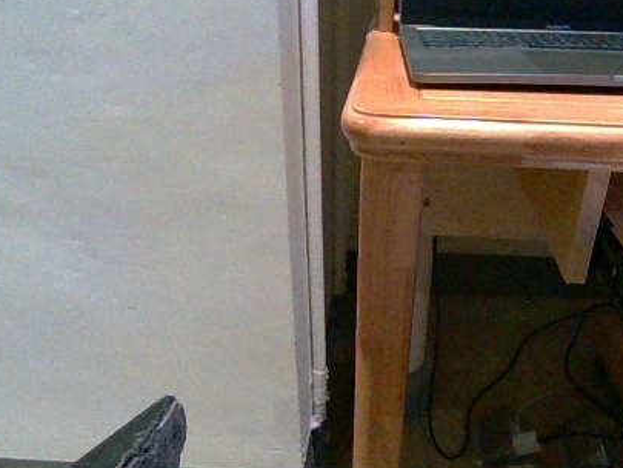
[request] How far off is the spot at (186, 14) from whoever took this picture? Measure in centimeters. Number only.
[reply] 63.2
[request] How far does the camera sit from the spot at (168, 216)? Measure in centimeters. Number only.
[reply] 73.1
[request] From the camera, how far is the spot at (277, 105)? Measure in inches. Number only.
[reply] 26.2
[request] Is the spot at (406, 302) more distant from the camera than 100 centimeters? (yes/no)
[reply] No
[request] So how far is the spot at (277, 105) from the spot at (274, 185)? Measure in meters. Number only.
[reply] 0.089
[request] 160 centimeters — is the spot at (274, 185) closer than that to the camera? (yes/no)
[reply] Yes
